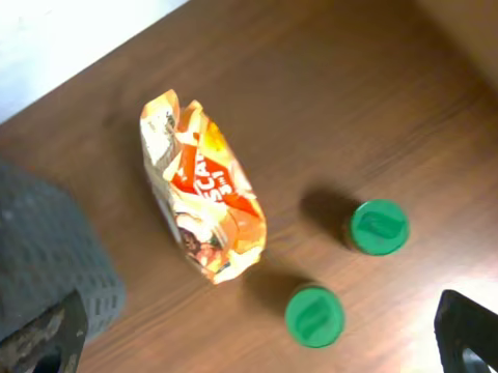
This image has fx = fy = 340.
What's the planar correction from the current tool axis to the green-lidded jar at pixel x=314, y=310? Answer: right 5 centimeters and down 21 centimeters
Robot self-check: advance 40 centimeters in gripper direction; still short of the orange snack bag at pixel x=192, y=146? Answer yes or no. Answer: no
remaining gripper advance to the green-lidded jar at pixel x=314, y=310? Answer: 21 centimeters
left/right distance from the fingertips to the orange snack bag Answer: left 8 centimeters
